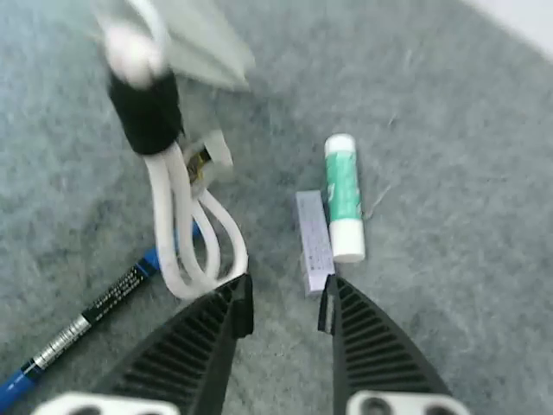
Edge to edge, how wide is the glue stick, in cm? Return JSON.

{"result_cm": 2.0}

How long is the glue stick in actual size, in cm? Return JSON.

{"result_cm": 8.0}

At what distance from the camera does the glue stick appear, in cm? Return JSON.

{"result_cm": 22.7}

